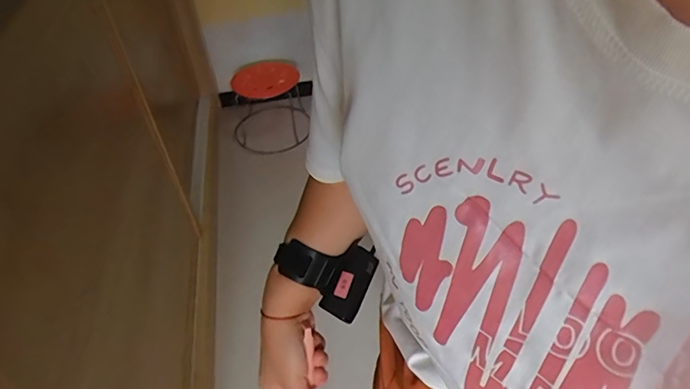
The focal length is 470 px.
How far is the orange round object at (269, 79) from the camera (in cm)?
178.7
